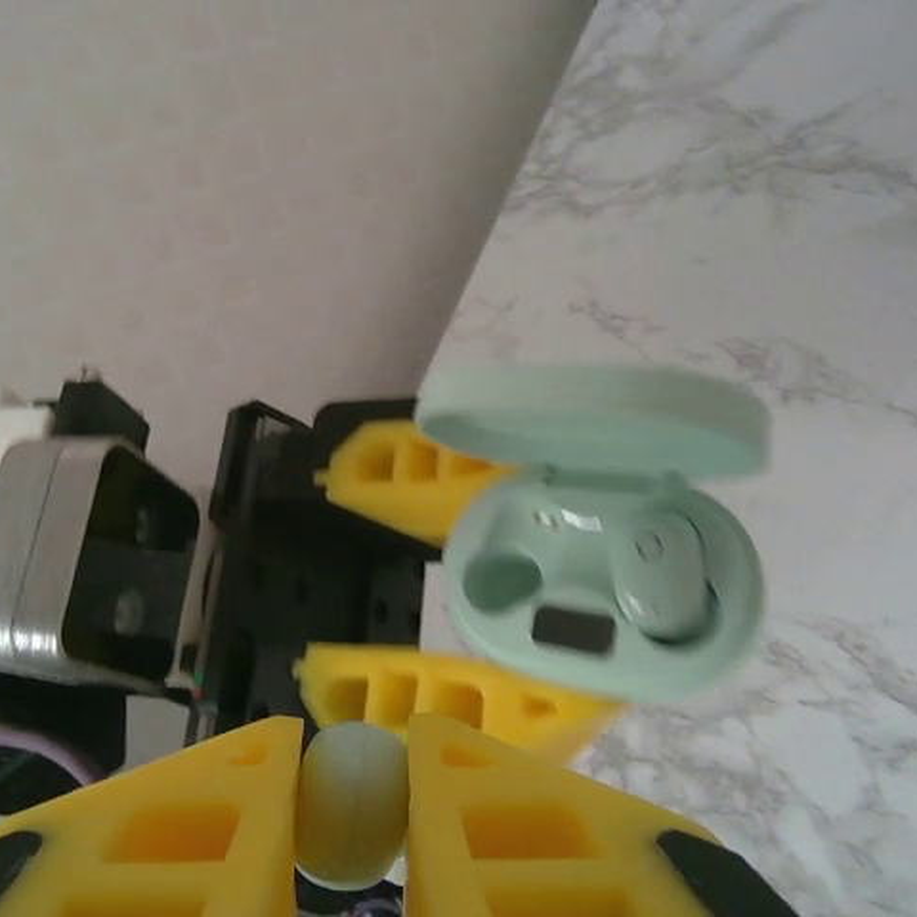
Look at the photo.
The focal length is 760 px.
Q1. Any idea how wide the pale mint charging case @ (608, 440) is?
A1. around 5.5 cm

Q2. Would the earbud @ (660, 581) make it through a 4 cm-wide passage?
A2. yes

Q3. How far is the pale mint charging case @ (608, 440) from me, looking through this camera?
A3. around 12.8 cm

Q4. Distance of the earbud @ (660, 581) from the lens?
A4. around 12.7 cm

